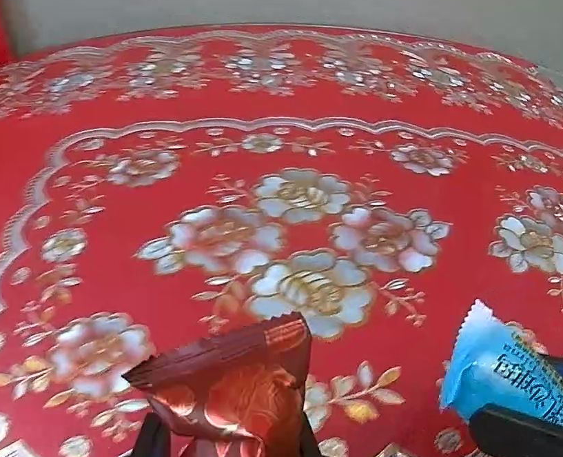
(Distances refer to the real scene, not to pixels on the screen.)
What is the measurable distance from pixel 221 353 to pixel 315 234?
0.457 feet

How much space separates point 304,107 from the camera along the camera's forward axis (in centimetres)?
35.3

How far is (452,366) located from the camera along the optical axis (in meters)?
0.133

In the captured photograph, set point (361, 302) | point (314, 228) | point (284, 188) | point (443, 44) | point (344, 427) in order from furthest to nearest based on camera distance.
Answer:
point (443, 44) → point (284, 188) → point (314, 228) → point (361, 302) → point (344, 427)

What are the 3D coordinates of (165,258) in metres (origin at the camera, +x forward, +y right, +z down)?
(0.215, -0.060, 0.015)

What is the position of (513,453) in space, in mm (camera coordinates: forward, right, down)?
(105, 76, 64)

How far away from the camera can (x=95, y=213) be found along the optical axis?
0.791 ft

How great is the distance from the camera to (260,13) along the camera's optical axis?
1.848ft

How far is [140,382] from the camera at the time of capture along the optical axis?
3.88 inches

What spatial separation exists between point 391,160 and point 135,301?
0.664 ft

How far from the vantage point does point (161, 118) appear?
1.094 feet

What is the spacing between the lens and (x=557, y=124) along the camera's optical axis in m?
0.404

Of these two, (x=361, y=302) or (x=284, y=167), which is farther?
(x=284, y=167)

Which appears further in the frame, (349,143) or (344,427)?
(349,143)

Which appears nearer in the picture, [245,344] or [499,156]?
[245,344]

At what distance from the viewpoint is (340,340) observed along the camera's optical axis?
18.4 cm

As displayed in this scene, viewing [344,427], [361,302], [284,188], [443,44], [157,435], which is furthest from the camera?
[443,44]

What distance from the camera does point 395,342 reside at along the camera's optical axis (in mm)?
185

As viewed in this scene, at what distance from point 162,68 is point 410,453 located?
423 millimetres

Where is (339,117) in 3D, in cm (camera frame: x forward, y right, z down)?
(34.3, 4.9, -9.3)

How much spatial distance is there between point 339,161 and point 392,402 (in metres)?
0.175

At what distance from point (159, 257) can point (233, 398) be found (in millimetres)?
137

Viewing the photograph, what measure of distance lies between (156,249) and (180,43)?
379mm
